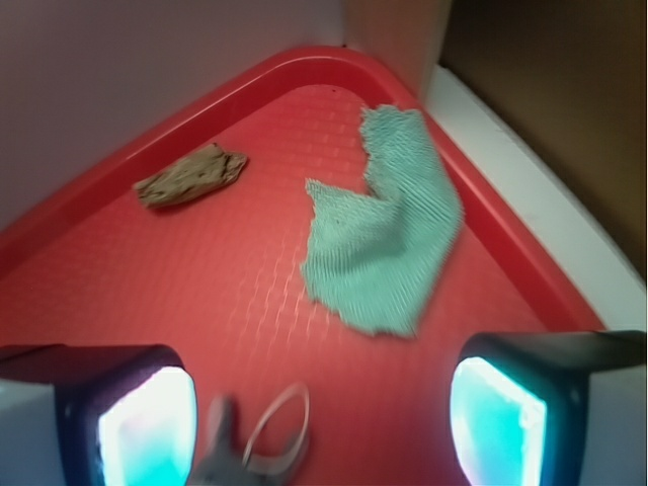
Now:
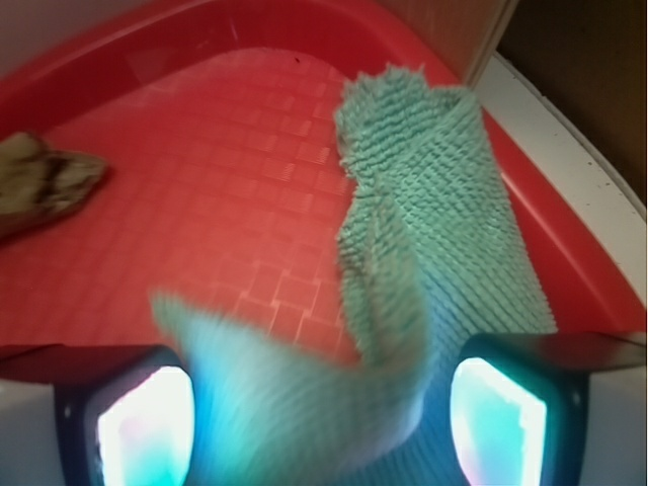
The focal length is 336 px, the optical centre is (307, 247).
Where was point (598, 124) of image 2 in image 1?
[502, 108]
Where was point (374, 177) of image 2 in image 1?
[376, 152]
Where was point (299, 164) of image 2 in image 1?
[341, 148]
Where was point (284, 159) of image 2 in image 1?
[333, 146]
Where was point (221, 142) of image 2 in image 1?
[300, 140]
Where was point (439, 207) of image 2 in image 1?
[403, 161]
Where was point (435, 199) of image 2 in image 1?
[401, 159]
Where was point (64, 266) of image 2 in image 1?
[235, 206]
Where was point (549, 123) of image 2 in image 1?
[475, 110]
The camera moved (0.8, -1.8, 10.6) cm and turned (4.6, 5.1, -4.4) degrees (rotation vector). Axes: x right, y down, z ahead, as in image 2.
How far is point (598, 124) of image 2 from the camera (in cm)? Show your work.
Match in image 1: (502, 108)
Lens distortion: too large to triangulate
Estimated depth: about 9.9 cm
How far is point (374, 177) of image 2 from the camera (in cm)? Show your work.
Match in image 1: (376, 152)
Lens distortion: small
With the camera's turn undone = (376, 152) rotated by (-4.6, -5.1, 4.4) degrees = (350, 186)
Parallax in x = 350 - 374 = -24 px
Pixels from centre = 350 - 307 = 43 px
Depth = (focal length * move right - pixels from centre * move ahead) / parallax = (336 * 0.8 - 43 * 10.6) / (-24) = (268.8 - 455.8) / (-24) = -187 / (-24) = 7.8 cm
